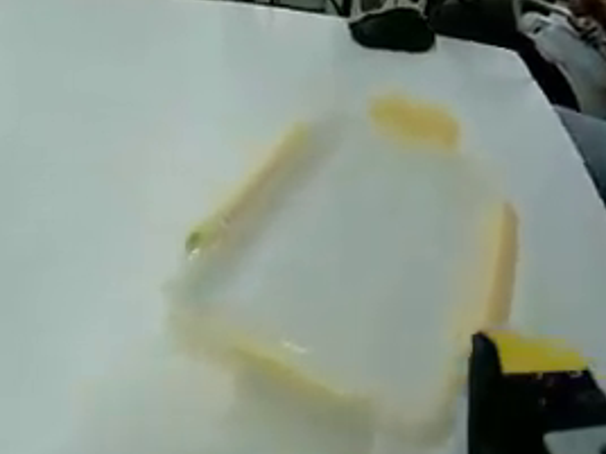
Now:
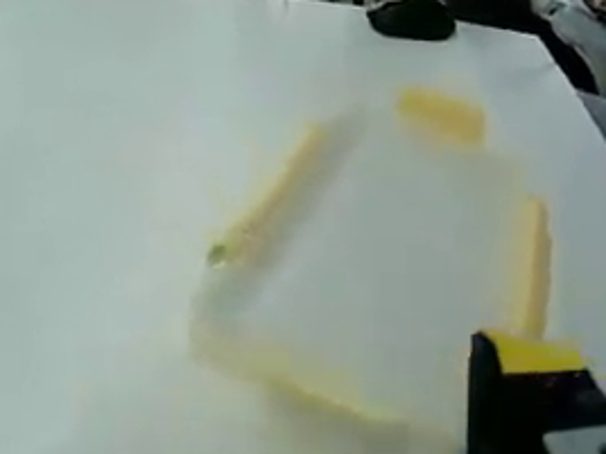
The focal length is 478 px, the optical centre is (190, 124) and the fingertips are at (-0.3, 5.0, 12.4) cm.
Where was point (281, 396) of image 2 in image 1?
[257, 378]
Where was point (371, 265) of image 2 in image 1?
[344, 259]
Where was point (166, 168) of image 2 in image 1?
[151, 164]
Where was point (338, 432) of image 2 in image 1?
[313, 412]
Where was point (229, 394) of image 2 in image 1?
[207, 375]
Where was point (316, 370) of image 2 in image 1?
[294, 356]
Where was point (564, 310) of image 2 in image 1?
[529, 309]
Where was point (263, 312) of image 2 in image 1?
[240, 300]
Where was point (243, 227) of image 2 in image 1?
[219, 216]
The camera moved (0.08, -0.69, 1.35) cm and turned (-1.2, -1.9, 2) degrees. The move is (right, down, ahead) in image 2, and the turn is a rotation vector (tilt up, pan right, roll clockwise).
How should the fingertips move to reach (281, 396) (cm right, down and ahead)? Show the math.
Same point in image 1: (257, 378)
Lens distortion: too large to triangulate
Depth ≈ 16.3 cm
Right of the camera ≈ 3.6 cm
Down from the camera ≈ 10.7 cm
Offset = (right, down, depth) - fingertips = (3.6, 10.7, 16.3) - (-0.3, 5.0, 12.4) = (3.9, 5.7, 3.9) cm
Would closing now pinch that exact spot? no
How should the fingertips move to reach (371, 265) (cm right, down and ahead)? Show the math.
Same point in image 1: (344, 259)
Lens distortion: too large to triangulate
Depth ≈ 21.3 cm
Right of the camera ≈ 8.8 cm
Down from the camera ≈ 6.8 cm
Offset = (right, down, depth) - fingertips = (8.8, 6.8, 21.3) - (-0.3, 5.0, 12.4) = (9.1, 1.8, 8.9) cm
Would closing now pinch that exact spot? no
